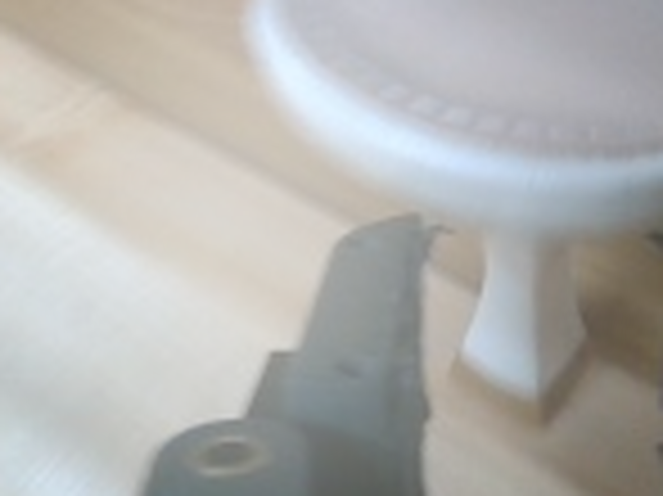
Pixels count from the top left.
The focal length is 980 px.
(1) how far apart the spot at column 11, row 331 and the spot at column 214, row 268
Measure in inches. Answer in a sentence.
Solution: My estimate is 1.4 inches.
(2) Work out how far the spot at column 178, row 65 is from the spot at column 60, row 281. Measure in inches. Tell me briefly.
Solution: Somewhere around 1.9 inches.
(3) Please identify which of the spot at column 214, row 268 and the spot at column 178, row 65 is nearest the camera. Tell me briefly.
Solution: Going with the spot at column 214, row 268.
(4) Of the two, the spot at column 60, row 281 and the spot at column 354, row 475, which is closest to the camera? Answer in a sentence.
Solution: It looks like the spot at column 354, row 475 is nearer.
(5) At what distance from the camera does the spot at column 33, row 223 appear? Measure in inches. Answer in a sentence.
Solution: It's 7.4 inches away.
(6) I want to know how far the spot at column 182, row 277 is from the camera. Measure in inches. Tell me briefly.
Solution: Around 6.9 inches.
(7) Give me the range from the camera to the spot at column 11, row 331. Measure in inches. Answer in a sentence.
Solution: The depth is 6.9 inches.
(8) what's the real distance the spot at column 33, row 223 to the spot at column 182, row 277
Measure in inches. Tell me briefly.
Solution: Roughly 1.3 inches.
